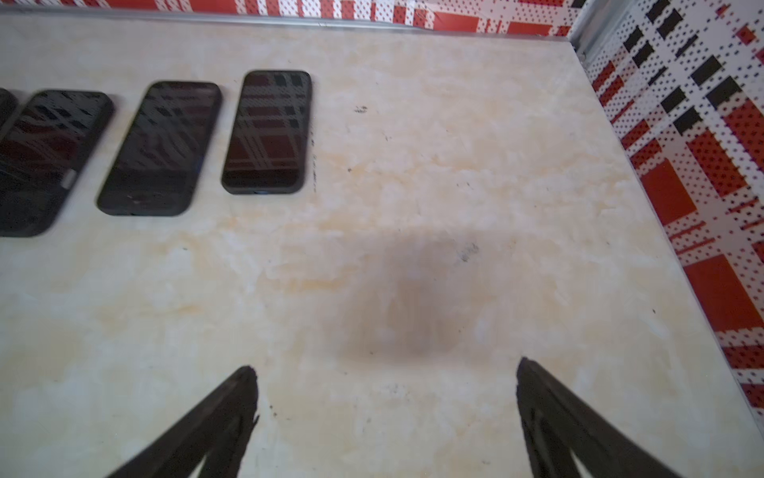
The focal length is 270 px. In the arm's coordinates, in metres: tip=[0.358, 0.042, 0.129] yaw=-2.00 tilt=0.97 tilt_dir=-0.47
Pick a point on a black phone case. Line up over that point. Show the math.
Black phone case: pixel (99, 125)
Going straight down, the gripper lands at: (376, 388)
Error right in the image ≈ -0.280 m
Error up in the image ≈ 0.220 m
Image right, in the arm's axes = (cos(yaw), sin(yaw)) = (cos(-2.00), sin(-2.00)) = (-0.416, -0.909)
Image up, in the arm's axes = (-sin(yaw), cos(yaw)) = (0.909, -0.416)
Move = error right × image right + error up × image up = -0.280 × (-0.416, -0.909) + 0.220 × (0.909, -0.416) = (0.316, 0.163) m
New position = tip + move = (0.358, 0.042) + (0.316, 0.163) = (0.674, 0.205) m
Length of the move = √(0.316² + 0.163²) = 0.356 m
Already lined up (within 0.02 m)? 0.356 ≥ 0.02, so no
